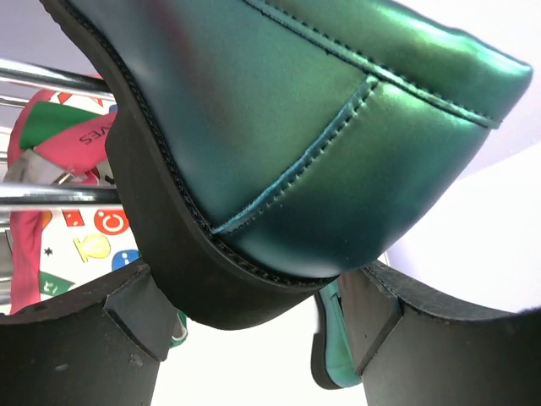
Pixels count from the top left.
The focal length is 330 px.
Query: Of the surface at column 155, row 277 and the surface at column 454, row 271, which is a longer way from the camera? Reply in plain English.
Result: The surface at column 454, row 271 is further.
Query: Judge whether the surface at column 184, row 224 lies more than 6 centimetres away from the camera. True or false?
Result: True
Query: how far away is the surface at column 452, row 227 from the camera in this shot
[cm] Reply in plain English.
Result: The camera is 78.0 centimetres from the surface at column 452, row 227.
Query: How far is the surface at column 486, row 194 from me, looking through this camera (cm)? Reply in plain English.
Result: Close to 72.9 centimetres.
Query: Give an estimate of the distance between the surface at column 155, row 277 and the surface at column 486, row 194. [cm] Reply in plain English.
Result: ~80.7 centimetres
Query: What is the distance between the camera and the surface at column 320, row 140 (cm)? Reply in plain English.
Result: The surface at column 320, row 140 sits about 6.3 centimetres away.
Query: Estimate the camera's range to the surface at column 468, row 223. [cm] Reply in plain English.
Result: It's about 75.1 centimetres away.
